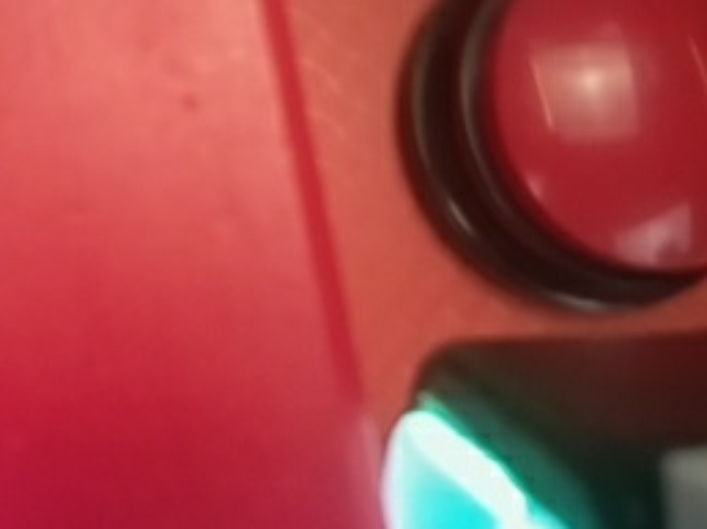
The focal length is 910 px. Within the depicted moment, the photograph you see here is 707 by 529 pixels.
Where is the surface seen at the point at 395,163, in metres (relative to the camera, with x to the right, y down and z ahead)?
(0.010, -0.023, 0.215)

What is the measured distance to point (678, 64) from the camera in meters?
0.197

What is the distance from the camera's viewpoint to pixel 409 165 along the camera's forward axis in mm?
215

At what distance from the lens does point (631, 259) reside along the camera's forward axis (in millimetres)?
198

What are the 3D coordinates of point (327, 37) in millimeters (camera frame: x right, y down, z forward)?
(-5, -53, 212)

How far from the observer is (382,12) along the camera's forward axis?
0.708 ft

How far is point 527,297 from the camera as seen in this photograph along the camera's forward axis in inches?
8.74

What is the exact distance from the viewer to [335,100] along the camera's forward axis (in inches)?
8.33

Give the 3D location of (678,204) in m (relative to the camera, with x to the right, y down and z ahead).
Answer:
(0.065, -0.012, 0.199)

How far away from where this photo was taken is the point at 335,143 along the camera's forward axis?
0.693 feet

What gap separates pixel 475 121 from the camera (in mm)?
195

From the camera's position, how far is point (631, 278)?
20.7cm
